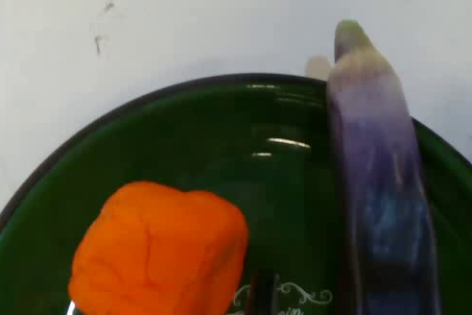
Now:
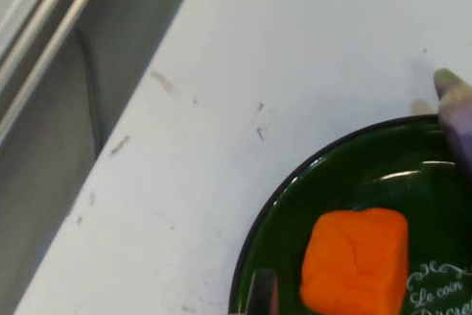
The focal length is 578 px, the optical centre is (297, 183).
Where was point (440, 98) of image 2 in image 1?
[337, 60]
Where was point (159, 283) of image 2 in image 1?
out of view
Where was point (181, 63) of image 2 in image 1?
out of view
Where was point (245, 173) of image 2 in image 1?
[61, 93]
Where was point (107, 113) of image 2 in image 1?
out of view
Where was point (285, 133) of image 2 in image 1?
[133, 52]
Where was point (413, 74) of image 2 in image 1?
[324, 20]
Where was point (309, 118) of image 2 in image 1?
[171, 41]
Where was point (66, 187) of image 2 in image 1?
out of view
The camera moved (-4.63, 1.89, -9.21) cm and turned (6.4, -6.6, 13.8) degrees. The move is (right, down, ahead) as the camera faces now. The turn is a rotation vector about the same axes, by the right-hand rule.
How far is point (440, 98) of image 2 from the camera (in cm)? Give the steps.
Same point in image 1: (337, 60)
Lens distortion: small
With the camera's turn undone = (337, 60) rotated by (-6.4, 6.6, -13.8) degrees = (380, 111)
Parallax in x = 380 - 440 = -60 px
Pixels from centre = 380 - 297 = 83 px
Depth = (focal length * move right - pixels from centre * move ahead) / parallax = (578 * (-4.63) - 83 * (-9.21)) / (-60) = (-2676.14 - (-764.43)) / (-60) = -1911.71 / (-60) = 31.9 cm
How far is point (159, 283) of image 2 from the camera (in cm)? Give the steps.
Same point in image 1: out of view, so can't triangulate
Depth by eye ≈ 35.6 cm
